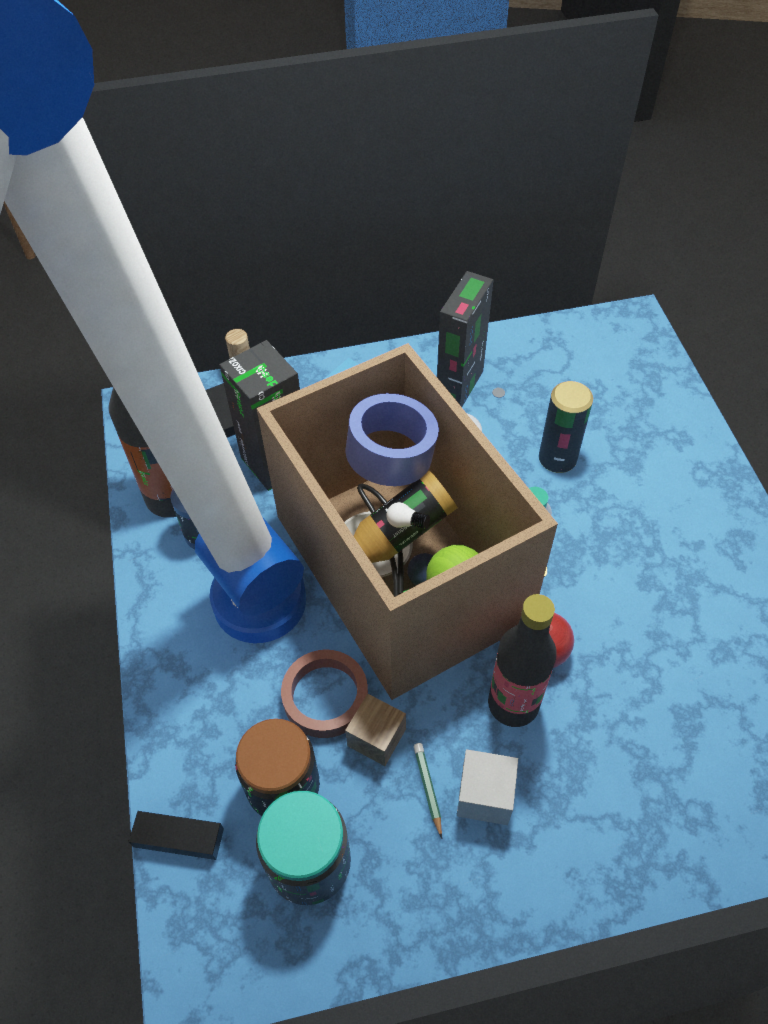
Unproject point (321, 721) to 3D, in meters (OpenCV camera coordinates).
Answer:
(-0.070, 0.236, 1.029)

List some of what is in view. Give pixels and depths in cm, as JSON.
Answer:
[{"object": "block", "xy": [376, 729], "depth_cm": 99.7}]

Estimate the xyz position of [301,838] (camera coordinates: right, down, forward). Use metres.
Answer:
(-0.079, 0.312, 0.873)

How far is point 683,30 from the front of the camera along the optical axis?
347.2 centimetres

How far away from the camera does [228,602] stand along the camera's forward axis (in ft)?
3.623

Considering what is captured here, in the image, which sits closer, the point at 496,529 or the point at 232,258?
the point at 496,529

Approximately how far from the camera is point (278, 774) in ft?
3.004

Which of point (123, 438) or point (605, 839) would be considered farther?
point (123, 438)

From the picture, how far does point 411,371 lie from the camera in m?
1.088

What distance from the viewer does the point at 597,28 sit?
1286 millimetres

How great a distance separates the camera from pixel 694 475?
4.087 feet

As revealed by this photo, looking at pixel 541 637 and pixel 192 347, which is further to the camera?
pixel 192 347

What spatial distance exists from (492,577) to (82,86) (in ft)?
1.996

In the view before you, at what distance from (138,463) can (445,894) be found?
2.003 feet

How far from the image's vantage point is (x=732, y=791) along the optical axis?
3.291ft

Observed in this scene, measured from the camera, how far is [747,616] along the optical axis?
112.4 centimetres

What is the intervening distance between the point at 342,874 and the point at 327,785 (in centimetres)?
11.4

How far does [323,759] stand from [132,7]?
357.5 cm
